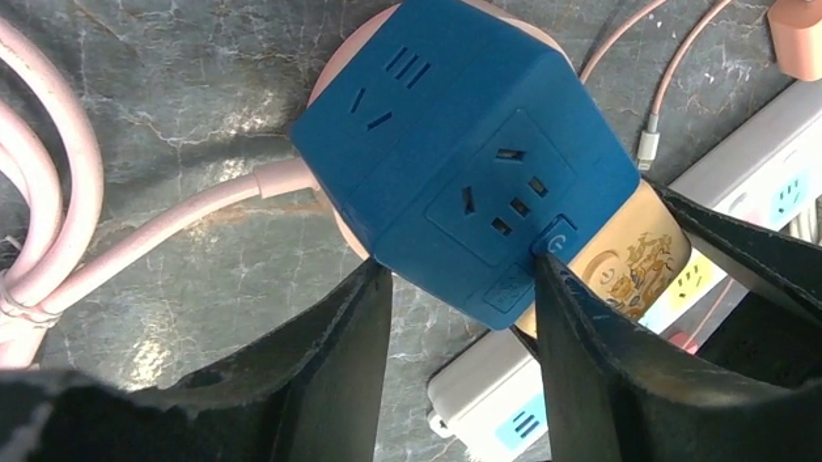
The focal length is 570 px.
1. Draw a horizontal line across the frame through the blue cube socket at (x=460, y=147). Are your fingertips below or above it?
below
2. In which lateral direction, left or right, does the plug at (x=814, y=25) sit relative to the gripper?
right
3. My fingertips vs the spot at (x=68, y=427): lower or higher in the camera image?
higher
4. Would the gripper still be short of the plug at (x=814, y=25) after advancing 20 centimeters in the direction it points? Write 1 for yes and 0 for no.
0
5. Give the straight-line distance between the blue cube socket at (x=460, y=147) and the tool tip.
roughly 4.0 centimeters
